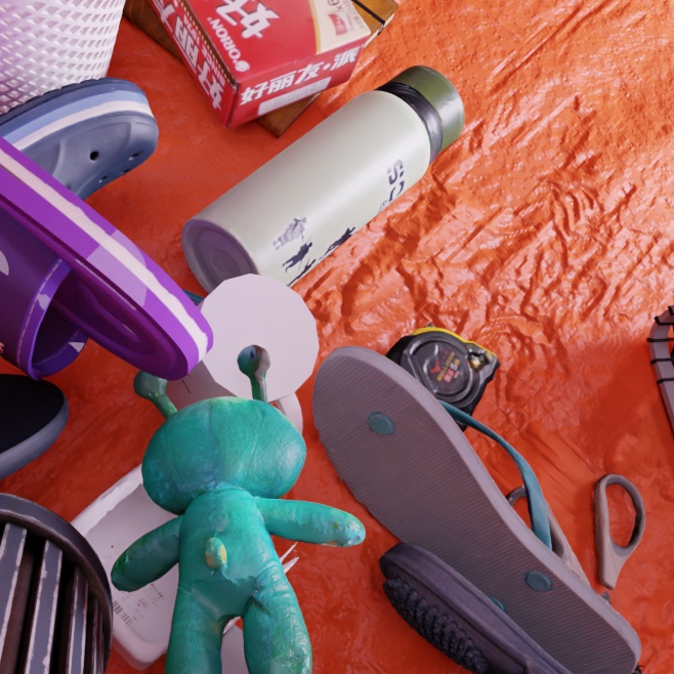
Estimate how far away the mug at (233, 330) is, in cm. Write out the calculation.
Opposite edges: (223, 281), (300, 431)
Real size across the line of sight ≈ 10.3 cm
Size in pixels = √((300 - 223)² + (431 - 281)²) = 169 px
Focal length ≈ 940 px
Depth = focal length × real size / size in pixels = 940 × 10.3 / 169 = 57.3 cm
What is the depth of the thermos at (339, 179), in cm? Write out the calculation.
Opposite edges: (198, 282), (456, 91)
Real size across the line of sight ≈ 22.4 cm
Size in pixels = √((456 - 198)² + (282 - 91)²) = 321 px
Depth = focal length × real size / size in pixels = 940 × 22.4 / 321 = 65.6 cm
